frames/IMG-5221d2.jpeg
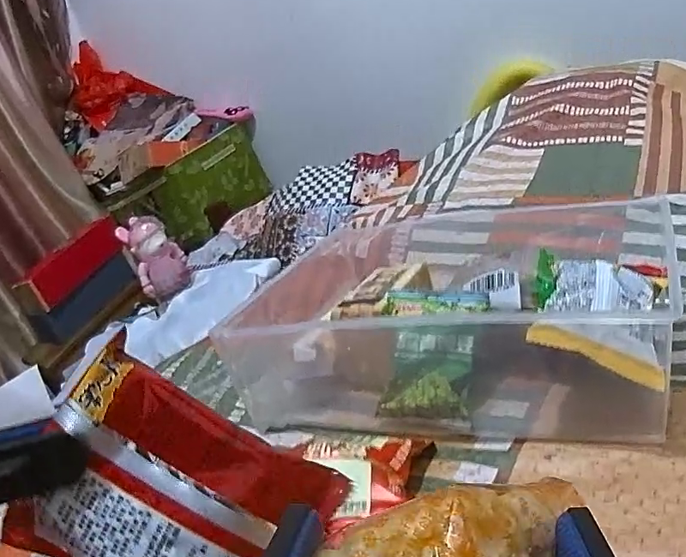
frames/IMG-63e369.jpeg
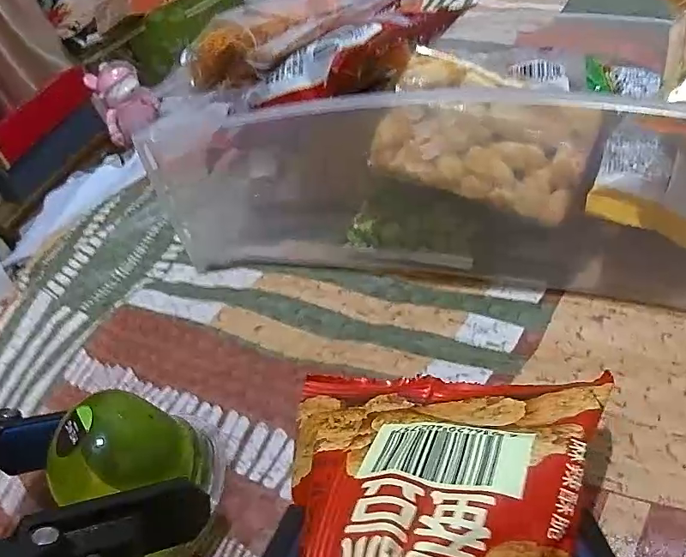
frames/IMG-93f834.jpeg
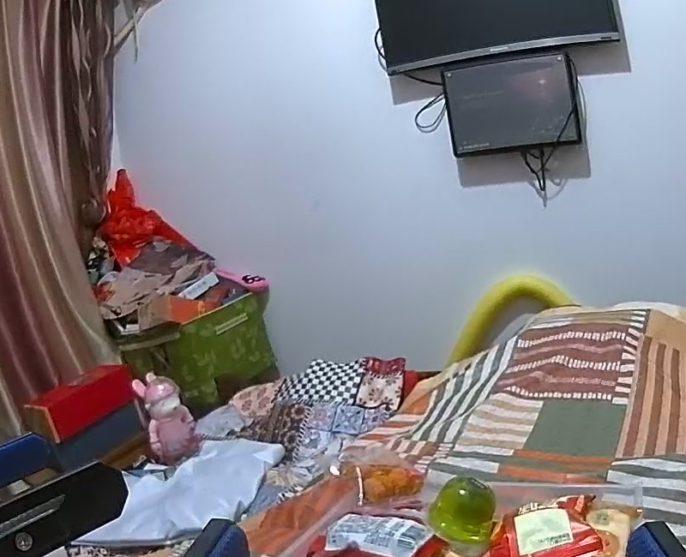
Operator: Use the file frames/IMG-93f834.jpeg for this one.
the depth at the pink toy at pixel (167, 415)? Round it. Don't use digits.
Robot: one hundred nineteen centimetres
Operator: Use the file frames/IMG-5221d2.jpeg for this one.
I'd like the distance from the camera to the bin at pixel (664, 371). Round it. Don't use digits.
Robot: nineteen centimetres
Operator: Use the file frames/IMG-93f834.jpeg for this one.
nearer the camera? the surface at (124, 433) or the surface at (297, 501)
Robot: the surface at (297, 501)
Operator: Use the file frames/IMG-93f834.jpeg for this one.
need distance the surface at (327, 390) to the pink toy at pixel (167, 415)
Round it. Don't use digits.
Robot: thirty-nine centimetres
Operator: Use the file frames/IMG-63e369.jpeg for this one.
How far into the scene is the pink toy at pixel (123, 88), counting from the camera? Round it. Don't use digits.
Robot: one hundred centimetres
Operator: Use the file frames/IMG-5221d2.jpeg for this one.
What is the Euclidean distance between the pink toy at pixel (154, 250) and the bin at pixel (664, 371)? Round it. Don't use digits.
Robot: one hundred thirteen centimetres
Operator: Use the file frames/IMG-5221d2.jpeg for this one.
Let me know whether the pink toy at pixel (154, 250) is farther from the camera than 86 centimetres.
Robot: yes
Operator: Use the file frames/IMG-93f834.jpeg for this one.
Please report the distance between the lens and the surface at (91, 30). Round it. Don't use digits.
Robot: two hundred two centimetres
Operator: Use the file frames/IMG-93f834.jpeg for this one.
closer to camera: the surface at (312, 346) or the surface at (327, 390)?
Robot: the surface at (327, 390)
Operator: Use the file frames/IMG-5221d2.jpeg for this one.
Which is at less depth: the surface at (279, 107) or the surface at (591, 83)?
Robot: the surface at (591, 83)
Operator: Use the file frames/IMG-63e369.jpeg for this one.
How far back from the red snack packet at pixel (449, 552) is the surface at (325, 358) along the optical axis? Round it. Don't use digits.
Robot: ten centimetres
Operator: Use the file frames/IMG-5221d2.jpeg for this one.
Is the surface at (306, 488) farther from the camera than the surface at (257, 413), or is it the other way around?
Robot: the surface at (257, 413)
